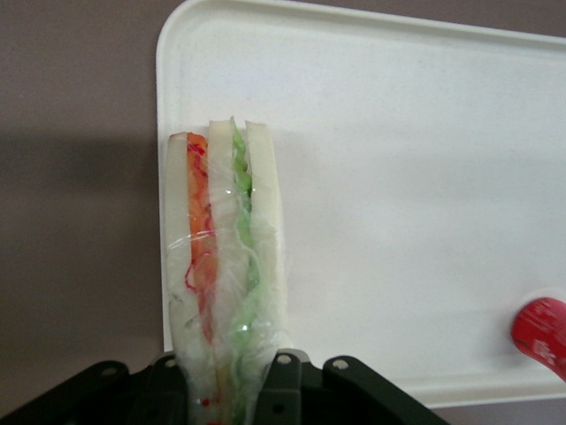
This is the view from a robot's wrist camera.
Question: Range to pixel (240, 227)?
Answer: 13 cm

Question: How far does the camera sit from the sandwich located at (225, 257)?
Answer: 13 cm

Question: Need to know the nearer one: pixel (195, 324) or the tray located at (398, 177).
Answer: pixel (195, 324)

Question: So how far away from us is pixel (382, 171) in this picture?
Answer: 22 cm

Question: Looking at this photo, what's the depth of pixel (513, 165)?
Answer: 24 cm

